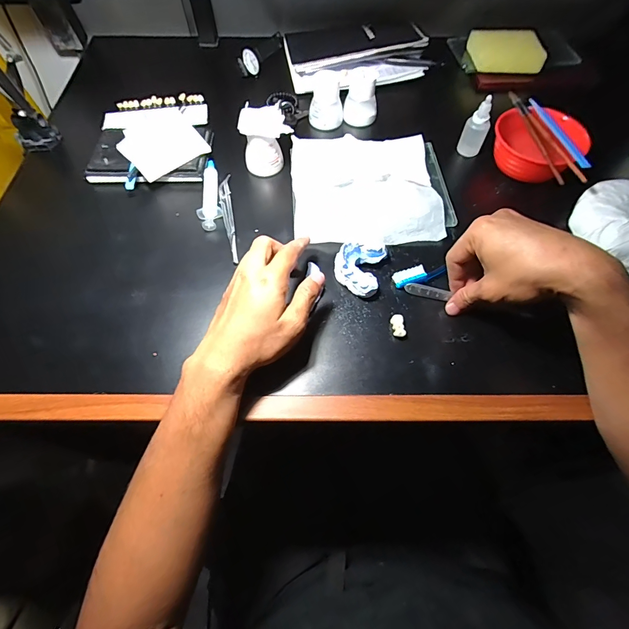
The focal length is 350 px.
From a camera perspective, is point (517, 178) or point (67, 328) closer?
point (67, 328)

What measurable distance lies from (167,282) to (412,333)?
0.903 feet

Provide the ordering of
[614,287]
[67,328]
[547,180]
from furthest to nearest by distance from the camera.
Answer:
[547,180] → [67,328] → [614,287]

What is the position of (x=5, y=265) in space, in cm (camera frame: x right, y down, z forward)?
(-36.9, -5.8, 42.2)

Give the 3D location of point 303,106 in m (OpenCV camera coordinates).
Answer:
(-0.017, -0.329, 0.559)

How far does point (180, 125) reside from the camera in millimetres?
484

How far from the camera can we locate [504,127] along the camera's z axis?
18.70 inches

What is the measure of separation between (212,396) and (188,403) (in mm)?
20

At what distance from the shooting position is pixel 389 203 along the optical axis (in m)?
0.45

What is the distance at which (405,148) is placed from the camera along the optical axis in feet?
1.56

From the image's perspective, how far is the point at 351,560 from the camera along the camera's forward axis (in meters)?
0.46

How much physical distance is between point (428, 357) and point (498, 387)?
12.3 cm

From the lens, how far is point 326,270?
40.7cm

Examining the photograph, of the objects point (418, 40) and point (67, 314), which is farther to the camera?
point (418, 40)

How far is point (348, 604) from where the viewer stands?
360mm

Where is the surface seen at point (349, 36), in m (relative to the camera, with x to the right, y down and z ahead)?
(0.059, -0.466, 0.595)

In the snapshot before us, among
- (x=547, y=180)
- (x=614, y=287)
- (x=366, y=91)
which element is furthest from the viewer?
(x=366, y=91)

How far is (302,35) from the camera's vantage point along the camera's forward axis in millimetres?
606

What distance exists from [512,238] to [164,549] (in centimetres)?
37.5

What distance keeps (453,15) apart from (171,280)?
65.9cm

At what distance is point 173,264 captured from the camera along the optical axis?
1.352 feet

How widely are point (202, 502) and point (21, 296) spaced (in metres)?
0.32

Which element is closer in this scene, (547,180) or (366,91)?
(547,180)
